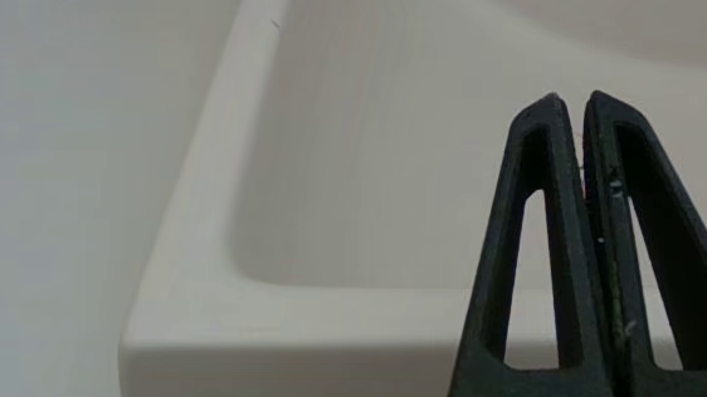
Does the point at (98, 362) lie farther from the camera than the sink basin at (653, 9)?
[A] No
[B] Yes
A
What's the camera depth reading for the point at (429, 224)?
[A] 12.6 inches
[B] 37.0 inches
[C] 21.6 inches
A
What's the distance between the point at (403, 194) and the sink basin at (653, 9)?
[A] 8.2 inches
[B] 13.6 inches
A
